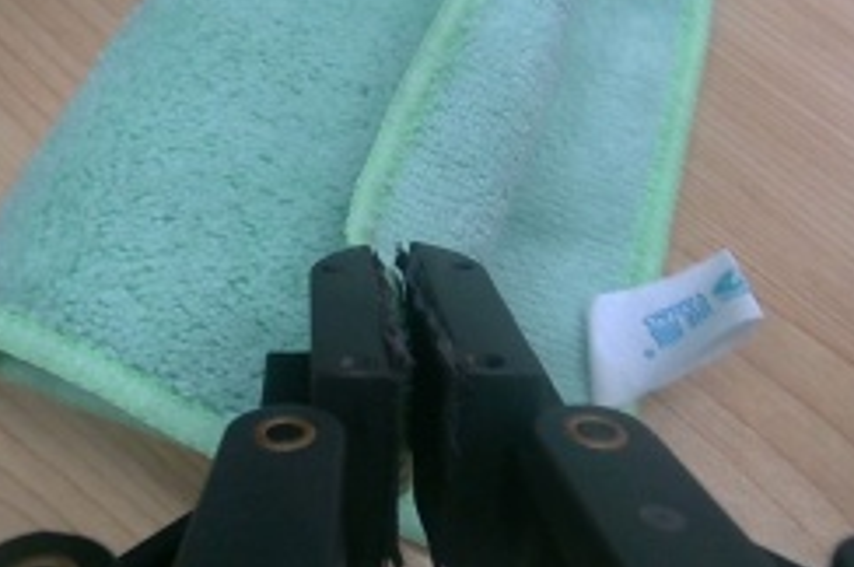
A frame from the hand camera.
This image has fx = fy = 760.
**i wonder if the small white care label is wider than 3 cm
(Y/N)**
N

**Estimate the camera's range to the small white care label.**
~13.6 cm

